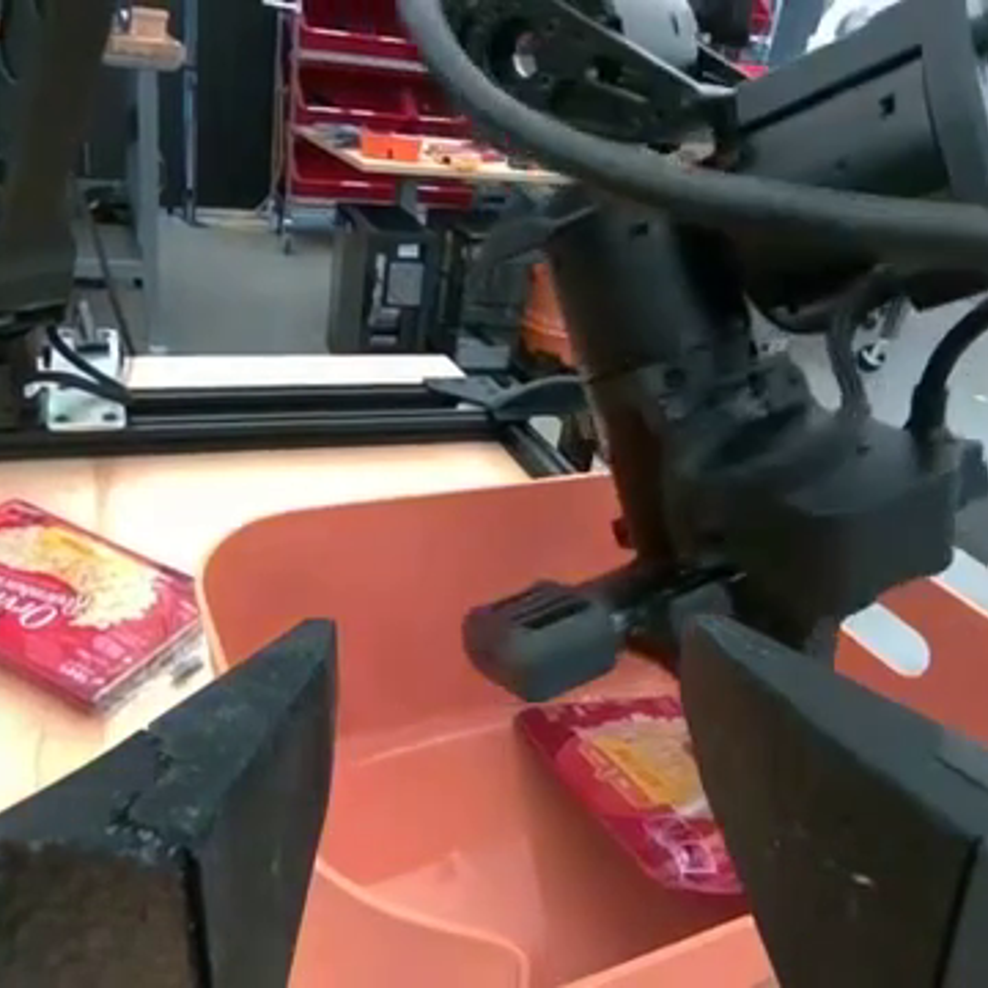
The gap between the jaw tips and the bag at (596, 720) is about 30.2 cm.
